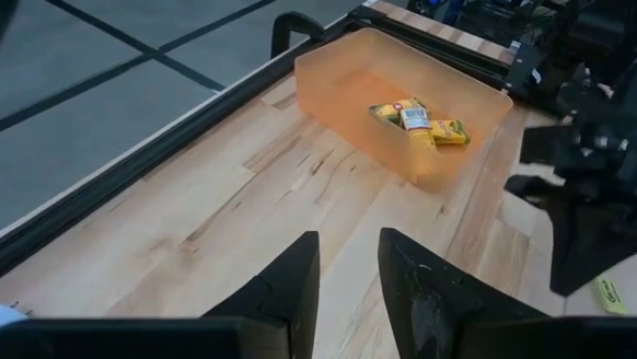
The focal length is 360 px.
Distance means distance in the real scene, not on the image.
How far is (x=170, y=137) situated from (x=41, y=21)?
103.15 inches

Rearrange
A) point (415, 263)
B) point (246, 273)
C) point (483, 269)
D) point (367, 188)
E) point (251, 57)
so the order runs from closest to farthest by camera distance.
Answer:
point (415, 263) → point (246, 273) → point (483, 269) → point (367, 188) → point (251, 57)

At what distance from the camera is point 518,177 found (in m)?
0.36

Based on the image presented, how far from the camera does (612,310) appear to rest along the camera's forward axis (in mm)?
355

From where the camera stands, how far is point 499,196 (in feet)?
1.47

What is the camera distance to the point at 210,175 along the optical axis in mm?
411

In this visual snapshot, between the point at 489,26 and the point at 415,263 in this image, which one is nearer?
the point at 415,263

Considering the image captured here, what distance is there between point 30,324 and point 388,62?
607 mm

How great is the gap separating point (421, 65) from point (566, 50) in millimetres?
219

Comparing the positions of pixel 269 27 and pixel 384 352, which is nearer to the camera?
pixel 384 352

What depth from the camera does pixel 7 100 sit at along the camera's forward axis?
5.757 feet

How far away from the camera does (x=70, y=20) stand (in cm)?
231.8

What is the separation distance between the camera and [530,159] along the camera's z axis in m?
0.30

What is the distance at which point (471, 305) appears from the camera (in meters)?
0.06

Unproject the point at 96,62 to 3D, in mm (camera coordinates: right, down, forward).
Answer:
(-1286, -676, 2046)

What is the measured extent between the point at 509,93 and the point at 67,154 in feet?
5.69

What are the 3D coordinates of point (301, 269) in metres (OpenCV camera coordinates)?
(-0.004, 0.019, 0.076)

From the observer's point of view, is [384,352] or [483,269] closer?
[384,352]

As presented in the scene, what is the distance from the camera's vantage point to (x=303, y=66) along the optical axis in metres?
0.48

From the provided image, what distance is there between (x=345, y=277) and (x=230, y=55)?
2192 mm

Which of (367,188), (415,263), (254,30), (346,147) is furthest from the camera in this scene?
(254,30)

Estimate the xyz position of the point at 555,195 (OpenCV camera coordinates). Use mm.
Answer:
(210, 14, 311)

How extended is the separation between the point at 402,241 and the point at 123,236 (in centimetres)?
33.1
